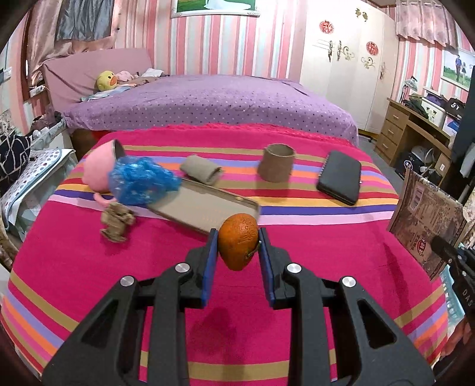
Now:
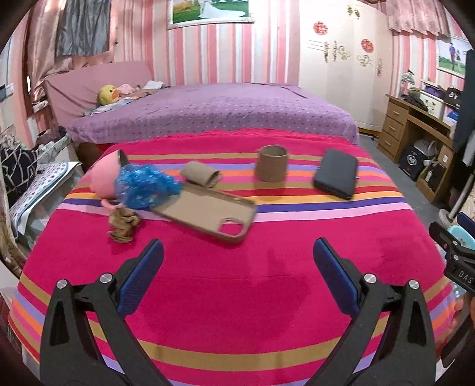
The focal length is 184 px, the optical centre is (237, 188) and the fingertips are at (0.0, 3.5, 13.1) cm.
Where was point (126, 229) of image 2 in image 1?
[120, 228]
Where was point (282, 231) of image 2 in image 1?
[286, 236]
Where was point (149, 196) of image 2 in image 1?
[146, 191]
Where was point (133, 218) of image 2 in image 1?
[127, 216]
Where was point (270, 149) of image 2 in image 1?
[277, 148]
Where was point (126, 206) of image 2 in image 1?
[121, 203]
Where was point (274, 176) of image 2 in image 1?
[278, 176]
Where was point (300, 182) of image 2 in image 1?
[304, 184]
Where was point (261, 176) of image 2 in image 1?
[264, 175]
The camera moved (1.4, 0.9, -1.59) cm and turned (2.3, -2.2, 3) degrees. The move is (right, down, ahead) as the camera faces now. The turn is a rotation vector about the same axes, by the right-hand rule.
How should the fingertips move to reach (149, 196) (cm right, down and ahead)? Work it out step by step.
Same point in image 1: (146, 191)
Lens distortion: small
Without the rotation = (146, 191) rotated by (-2.3, 2.2, -3) degrees = (155, 203)
Shift in y = 203 - 196 = 7 px, too small to triangulate
Depth: about 24.0 cm
Right of the camera: about -12.4 cm
Down from the camera: about 1.0 cm
From the fingertips = (right, down, depth) - fingertips = (-12.4, 1.0, 24.0) - (0.0, 3.5, 13.1) = (-12.4, -2.5, 10.9) cm
Would the fingertips close on that exact spot? no
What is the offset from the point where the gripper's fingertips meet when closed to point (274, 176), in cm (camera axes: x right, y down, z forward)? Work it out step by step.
Same point in image 1: (278, 176)
Lens distortion: small
Without the rotation = (278, 176) rotated by (-2.3, 2.2, -3) degrees = (285, 181)
Shift in x = 285 - 274 = 11 px
Pixels from centre = 285 - 237 = 48 px
Depth = (focal length * move right - pixels from centre * move ahead) / shift = (184 * 1.4 - 48 * (-1.59)) / 11 = (257.6 - (-76.32)) / 11 = 333.92 / 11 = 30.4 cm
Right of the camera = (x - centre x) * depth / focal length = (274 - 237) * 30.4 / 184 = 6.1 cm
Down from the camera = (y - centre y) * depth / focal length = (176 - 188) * 30.4 / 184 = -2.0 cm
From the fingertips = (right, down, depth) - fingertips = (6.1, -2.0, 30.4) - (0.0, 3.5, 13.1) = (6.1, -5.5, 17.3) cm
Would the fingertips close on that exact spot? no
